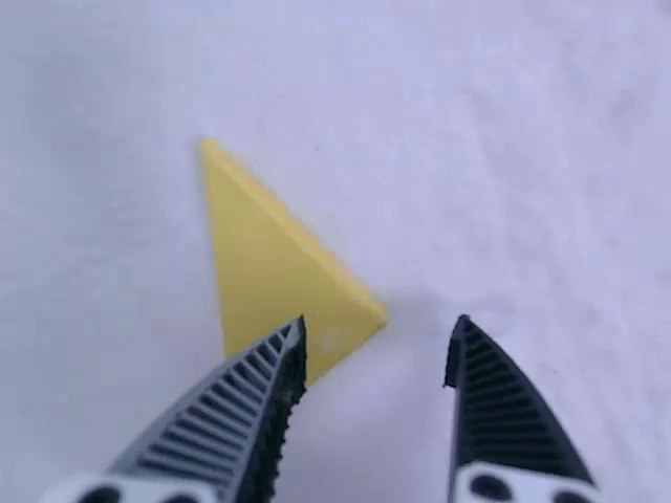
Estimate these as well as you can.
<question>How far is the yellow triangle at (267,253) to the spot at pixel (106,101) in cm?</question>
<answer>approx 6.8 centimeters</answer>
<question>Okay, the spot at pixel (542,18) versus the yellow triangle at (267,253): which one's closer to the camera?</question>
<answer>It's the spot at pixel (542,18).</answer>
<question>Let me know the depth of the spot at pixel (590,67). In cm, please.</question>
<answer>It's about 11.0 centimeters away.</answer>
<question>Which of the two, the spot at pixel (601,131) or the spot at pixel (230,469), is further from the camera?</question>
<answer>The spot at pixel (601,131) is farther.</answer>
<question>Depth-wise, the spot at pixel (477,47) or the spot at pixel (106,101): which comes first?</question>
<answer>It looks like the spot at pixel (477,47) is nearer.</answer>
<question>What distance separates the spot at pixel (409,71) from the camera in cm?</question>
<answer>Its depth is about 12.0 centimeters.</answer>
